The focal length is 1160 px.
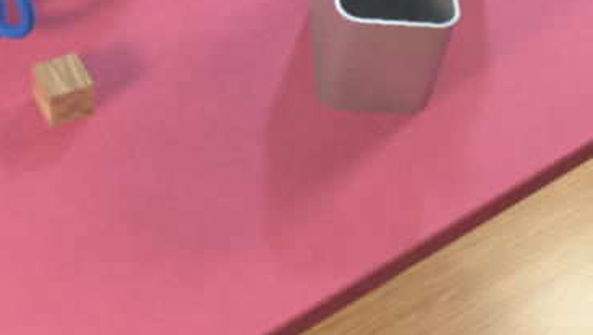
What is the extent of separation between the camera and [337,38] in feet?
2.55

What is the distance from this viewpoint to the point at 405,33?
2.526ft

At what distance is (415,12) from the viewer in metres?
0.89

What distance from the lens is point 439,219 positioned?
0.78 meters

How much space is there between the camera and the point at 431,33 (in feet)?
2.53

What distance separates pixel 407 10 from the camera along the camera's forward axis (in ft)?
2.95

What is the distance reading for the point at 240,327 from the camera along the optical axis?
2.322ft

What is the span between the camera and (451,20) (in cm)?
78.9
